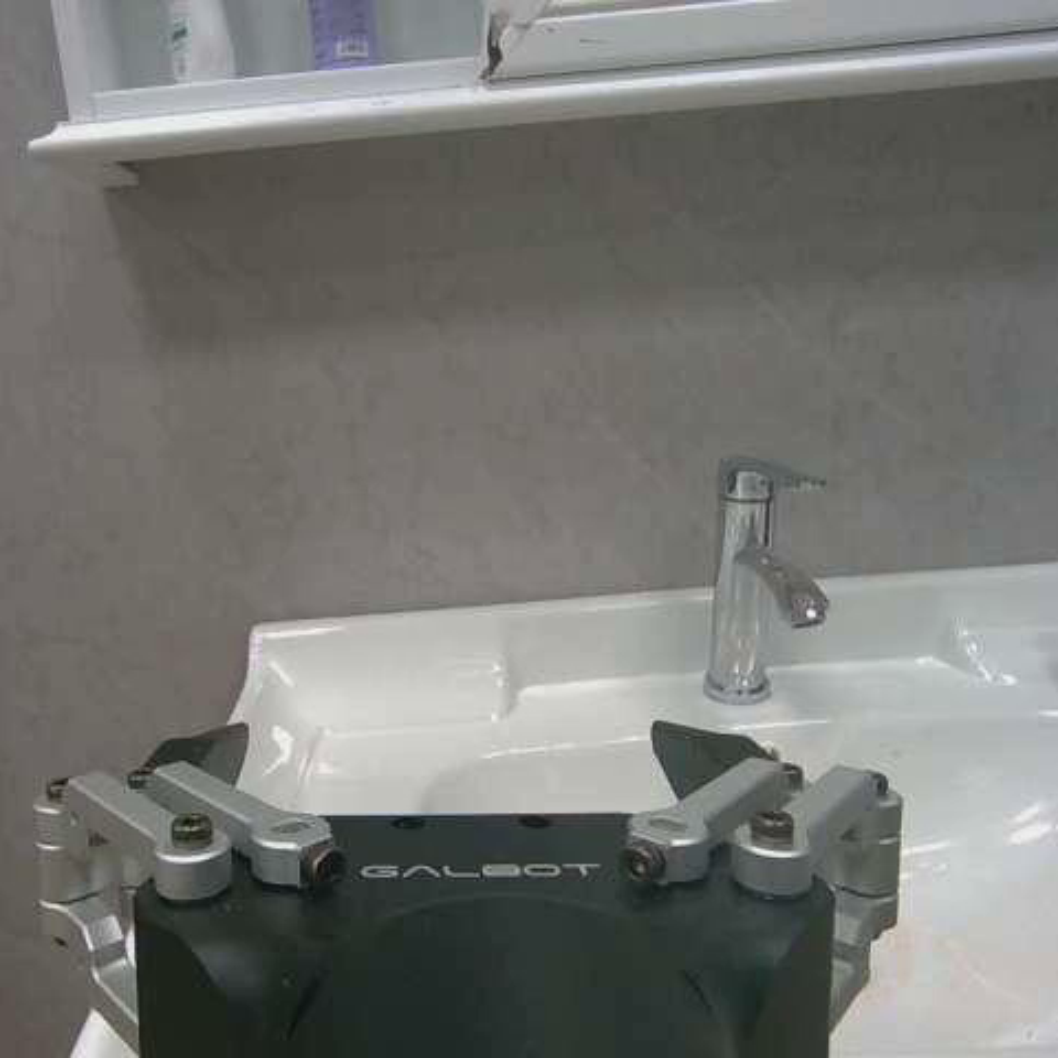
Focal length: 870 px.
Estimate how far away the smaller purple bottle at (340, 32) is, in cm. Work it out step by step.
Physical size ~ 4.3 cm
Opposite edges: (311, 35), (375, 30)
Size in the image = sqrt((375 - 311)**2 + (35 - 30)**2) = 64 px
Depth = focal length * physical size / size in the image = 870 * 4.3 / 64 = 58.5 cm
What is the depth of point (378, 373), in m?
0.698
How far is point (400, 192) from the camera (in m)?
0.663
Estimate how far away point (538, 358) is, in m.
0.694
